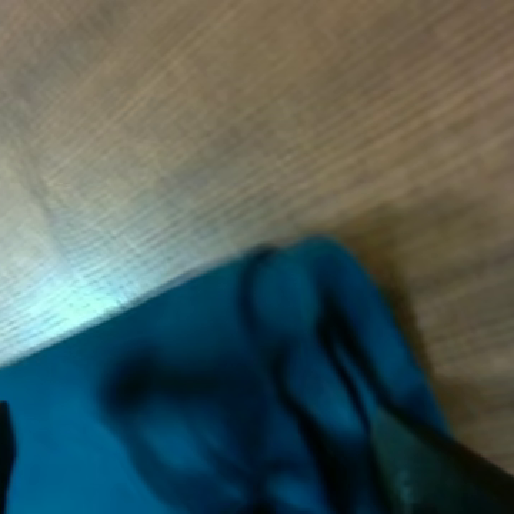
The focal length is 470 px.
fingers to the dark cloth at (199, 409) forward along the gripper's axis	0.02 m
